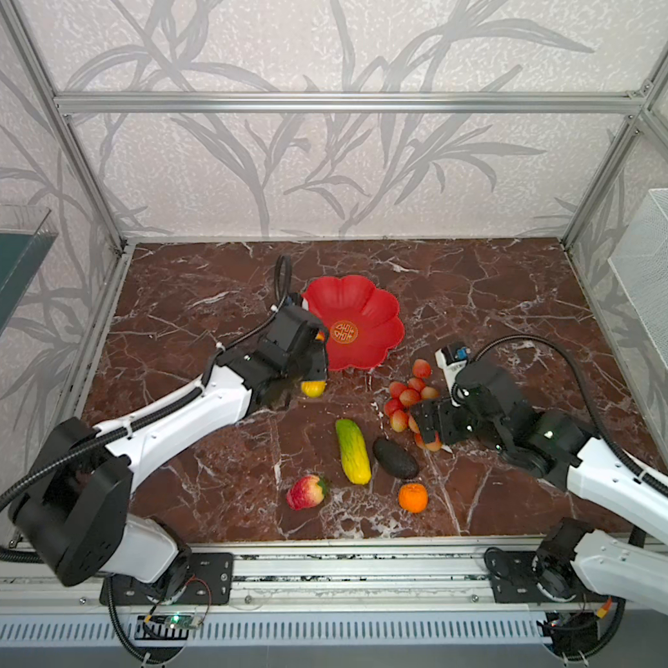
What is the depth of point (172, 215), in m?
1.211
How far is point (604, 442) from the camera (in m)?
0.544
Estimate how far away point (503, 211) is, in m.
1.226
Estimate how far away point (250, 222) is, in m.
1.238
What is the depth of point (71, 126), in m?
0.998
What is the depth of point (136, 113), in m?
1.000
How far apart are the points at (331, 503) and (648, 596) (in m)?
0.461
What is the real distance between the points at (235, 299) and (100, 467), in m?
0.704
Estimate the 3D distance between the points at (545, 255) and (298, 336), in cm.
82.7
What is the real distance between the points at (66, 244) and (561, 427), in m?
1.017
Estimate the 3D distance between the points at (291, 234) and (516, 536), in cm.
83.3
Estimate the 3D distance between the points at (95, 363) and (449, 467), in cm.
75.5
